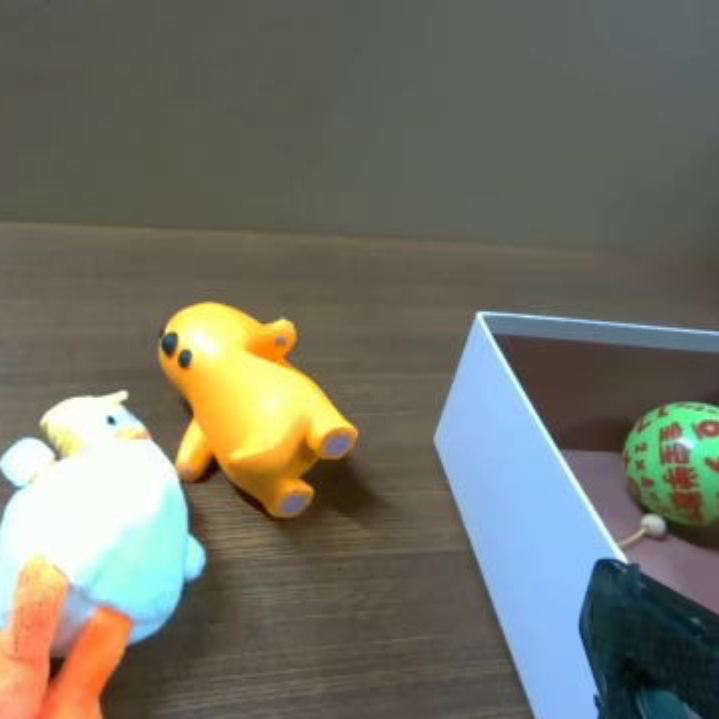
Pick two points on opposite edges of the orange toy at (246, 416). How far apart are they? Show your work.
Physical span ~ 13.0 cm
Opposite edges: (181, 310), (303, 510)
Span in pixels = sqrt((303 - 181)**2 + (510 - 310)**2) = 234 px
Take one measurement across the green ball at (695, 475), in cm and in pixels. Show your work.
Physical span ~ 6.3 cm
Opposite edges: (695, 402), (695, 524)
Span in pixels = 524 - 402 = 122 px
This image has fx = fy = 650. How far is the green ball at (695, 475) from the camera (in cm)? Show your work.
Depth = focal length * physical span / span in pixels = 650 * 6.3 / 122 = 33.6 cm
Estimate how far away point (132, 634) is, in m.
0.235
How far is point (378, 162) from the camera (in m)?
0.604
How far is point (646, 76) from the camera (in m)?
0.594
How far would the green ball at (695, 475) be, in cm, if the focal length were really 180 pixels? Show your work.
Depth = focal length * physical span / span in pixels = 180 * 6.3 / 122 = 9.3 cm
